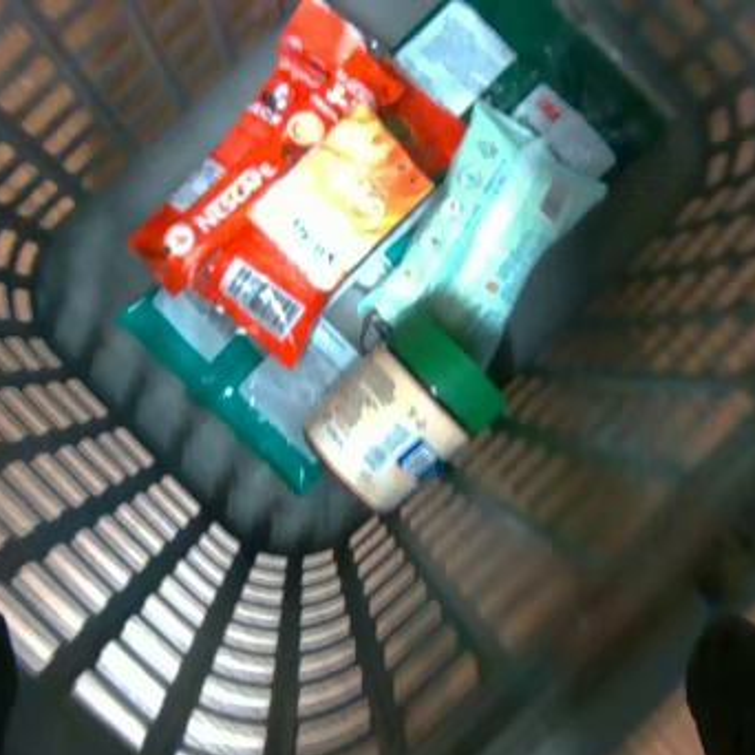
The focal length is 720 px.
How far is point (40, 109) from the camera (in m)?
0.291
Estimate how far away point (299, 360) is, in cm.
38.7
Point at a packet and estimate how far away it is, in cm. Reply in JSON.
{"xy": [356, 184], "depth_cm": 33.6}
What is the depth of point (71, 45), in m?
0.275
